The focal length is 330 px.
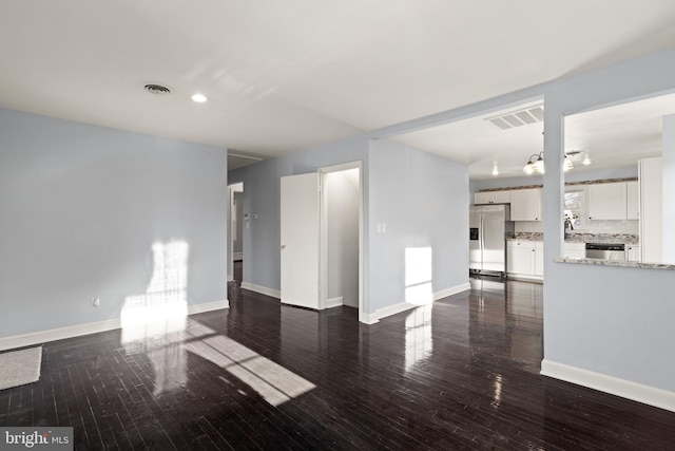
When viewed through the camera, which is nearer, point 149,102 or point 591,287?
point 591,287

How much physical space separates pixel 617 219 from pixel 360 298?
5.93 m

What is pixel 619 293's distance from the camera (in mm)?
2498

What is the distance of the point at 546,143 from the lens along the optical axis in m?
2.84

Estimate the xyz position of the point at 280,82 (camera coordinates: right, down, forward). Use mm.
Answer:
(-485, -1202, 2824)

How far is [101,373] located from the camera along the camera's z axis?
286 centimetres

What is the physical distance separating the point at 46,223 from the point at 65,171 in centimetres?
61

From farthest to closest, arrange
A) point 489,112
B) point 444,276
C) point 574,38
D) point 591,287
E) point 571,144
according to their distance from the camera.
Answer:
point 444,276 → point 571,144 → point 489,112 → point 591,287 → point 574,38

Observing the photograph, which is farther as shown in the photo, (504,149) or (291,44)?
(504,149)

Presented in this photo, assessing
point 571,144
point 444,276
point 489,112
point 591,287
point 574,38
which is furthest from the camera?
point 444,276

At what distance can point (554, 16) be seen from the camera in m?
1.96

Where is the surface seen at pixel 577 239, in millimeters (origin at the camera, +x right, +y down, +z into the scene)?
(5111, 292, 7129)

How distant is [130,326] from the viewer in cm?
418

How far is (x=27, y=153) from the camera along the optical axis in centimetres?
355

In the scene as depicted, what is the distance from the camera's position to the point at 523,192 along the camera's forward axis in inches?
311

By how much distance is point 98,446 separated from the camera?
1.92m

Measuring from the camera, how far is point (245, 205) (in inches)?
261

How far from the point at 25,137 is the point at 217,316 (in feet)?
9.66

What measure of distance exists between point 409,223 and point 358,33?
334cm

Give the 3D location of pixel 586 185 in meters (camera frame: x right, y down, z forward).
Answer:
(5.23, -0.84, 7.02)

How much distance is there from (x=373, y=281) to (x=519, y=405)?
89.5 inches

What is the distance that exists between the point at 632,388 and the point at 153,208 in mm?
5197

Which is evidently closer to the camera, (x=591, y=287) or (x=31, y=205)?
(x=591, y=287)
